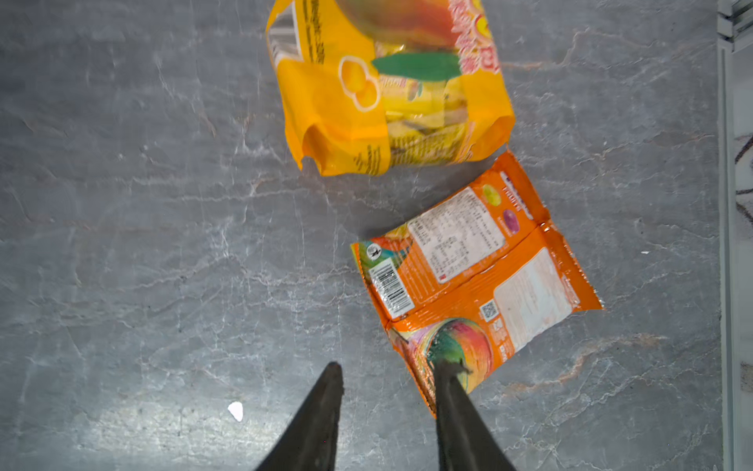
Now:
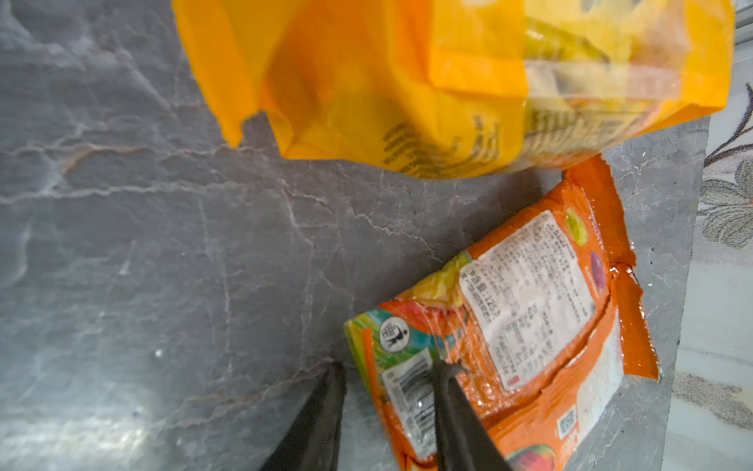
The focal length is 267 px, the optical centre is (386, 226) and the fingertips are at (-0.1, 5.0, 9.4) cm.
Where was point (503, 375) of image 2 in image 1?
[436, 273]
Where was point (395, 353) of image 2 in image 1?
[374, 260]
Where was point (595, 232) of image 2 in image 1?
[509, 197]
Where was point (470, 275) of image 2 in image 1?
[414, 223]
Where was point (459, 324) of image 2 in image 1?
[407, 246]
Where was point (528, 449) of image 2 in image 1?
[458, 320]
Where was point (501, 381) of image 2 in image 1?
[435, 277]
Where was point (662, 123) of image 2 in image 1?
[490, 130]
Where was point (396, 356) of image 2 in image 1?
[375, 261]
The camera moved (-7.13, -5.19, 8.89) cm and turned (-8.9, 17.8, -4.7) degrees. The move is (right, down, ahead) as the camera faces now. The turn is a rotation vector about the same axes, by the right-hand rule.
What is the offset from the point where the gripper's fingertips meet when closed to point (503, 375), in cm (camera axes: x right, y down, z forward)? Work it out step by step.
In image 1: (436, 273)
Lens distortion: small
Corrected for the turn = (436, 273) rotated by (8.9, -17.8, 4.7) degrees = (350, 231)
Parallax in x = 350 − 503 = -153 px
Pixels from centre = 350 − 386 = -36 px
Depth = (focal length × move right − pixels from centre × move ahead) ÷ parallax = (267 × (-7.13) − (-36) × 8.89) ÷ (-153) = (-1903.71 − (-320.04)) ÷ (-153) = -1583.67 ÷ (-153) = 10.4 cm
Right of the camera ≈ 4.5 cm
Down from the camera ≈ 5.5 cm
Offset = (right, down, depth) − fingertips = (4.5, 5.5, 10.4) − (-0.1, 5.0, 9.4) = (4.6, 0.5, 1.0) cm
Between the fingers? maybe
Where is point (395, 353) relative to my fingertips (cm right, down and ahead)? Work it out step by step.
In image 1: (374, 260)
Lens distortion: small
Corrected for the turn = (374, 260) rotated by (8.9, -17.8, 4.7) degrees = (286, 214)
Parallax in y = 214 − 353 = -139 px
Pixels from centre = 214 − 226 = -12 px
Depth = (focal length × move down − pixels from centre × move ahead) ÷ parallax = (267 × (-5.19) − (-12) × 8.89) ÷ (-139) = (-1385.73 − (-106.68)) ÷ (-139) = -1279.05 ÷ (-139) = 9.2 cm
Right of the camera ≈ 0.3 cm
Down from the camera ≈ 4.1 cm
Offset = (right, down, depth) − fingertips = (0.3, 4.1, 9.2) − (-0.1, 5.0, 9.4) = (0.4, -0.9, -0.2) cm
Between the fingers? yes
